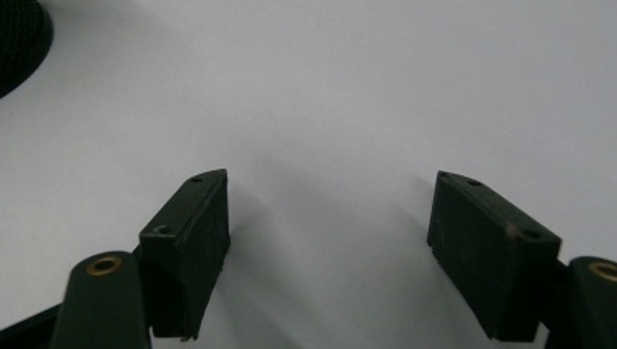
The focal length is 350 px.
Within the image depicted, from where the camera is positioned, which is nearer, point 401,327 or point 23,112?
point 401,327

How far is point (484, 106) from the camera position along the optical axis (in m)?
0.135

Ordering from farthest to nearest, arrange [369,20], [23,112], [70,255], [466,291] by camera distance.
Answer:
[369,20], [23,112], [70,255], [466,291]

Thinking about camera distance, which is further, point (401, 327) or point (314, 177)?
point (314, 177)

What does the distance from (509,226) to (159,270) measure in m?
0.062

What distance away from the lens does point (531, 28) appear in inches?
6.25

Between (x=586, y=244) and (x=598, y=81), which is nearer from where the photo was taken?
(x=586, y=244)

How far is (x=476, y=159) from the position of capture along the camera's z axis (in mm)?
123

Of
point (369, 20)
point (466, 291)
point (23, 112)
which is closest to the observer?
point (466, 291)

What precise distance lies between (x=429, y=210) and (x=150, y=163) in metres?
0.093

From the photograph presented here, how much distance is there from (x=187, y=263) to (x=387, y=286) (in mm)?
60

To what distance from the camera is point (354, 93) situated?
0.136m

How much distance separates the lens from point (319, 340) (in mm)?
93

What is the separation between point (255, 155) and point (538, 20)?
0.144 metres

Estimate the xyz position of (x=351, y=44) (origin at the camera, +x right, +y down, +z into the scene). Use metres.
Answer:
(0.018, -0.055, 0.150)

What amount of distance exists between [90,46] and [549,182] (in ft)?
0.604

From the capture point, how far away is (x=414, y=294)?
3.92 inches

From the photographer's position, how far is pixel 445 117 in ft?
0.432

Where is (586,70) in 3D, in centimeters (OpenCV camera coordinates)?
(11.3, -4.2, 14.6)

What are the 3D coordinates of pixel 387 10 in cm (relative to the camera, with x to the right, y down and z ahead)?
(3.6, -7.6, 16.2)

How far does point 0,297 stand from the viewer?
0.095 meters

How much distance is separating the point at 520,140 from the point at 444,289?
0.064 m

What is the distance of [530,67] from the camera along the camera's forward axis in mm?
146
